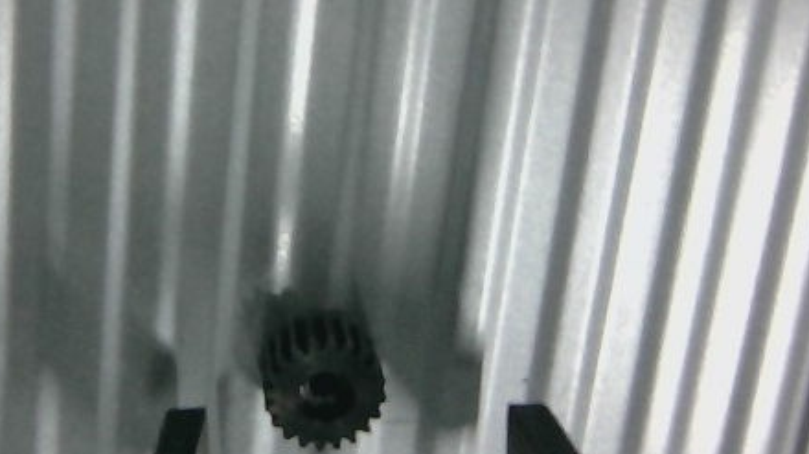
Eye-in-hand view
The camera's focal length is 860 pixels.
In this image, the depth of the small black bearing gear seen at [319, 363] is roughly 14.8 centimetres.
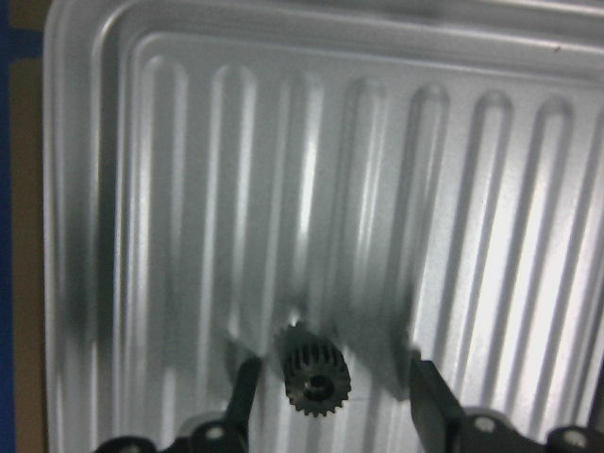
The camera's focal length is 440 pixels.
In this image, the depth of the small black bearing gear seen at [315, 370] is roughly 14.2 centimetres.
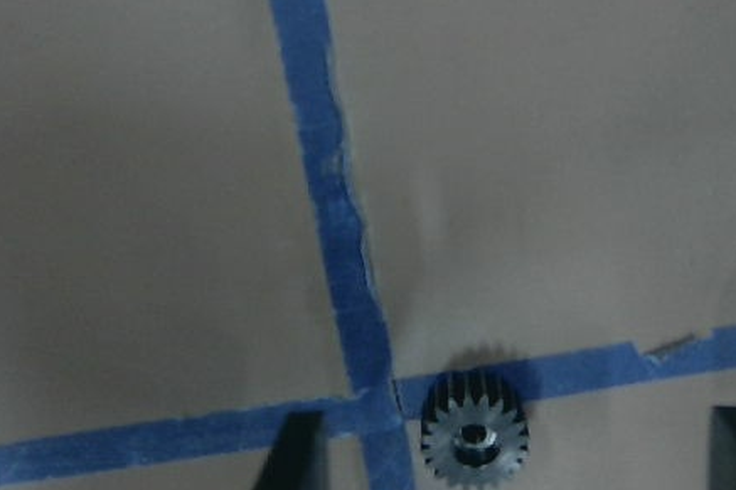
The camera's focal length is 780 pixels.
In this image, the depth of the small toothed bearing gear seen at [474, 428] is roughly 16.0 centimetres.
